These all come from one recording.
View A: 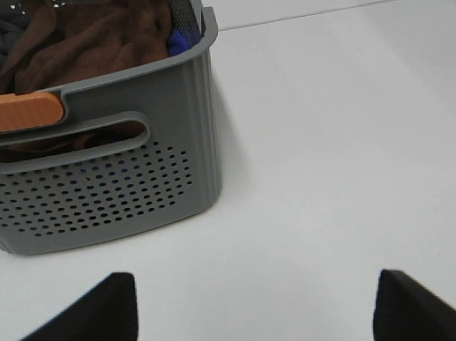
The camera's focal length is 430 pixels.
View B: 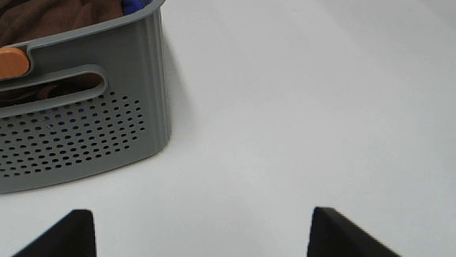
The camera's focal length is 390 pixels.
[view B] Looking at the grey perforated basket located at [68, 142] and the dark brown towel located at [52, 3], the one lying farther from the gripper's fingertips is the dark brown towel.
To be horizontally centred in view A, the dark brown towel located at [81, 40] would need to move right.
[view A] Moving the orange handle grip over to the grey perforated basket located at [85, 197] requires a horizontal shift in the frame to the right.
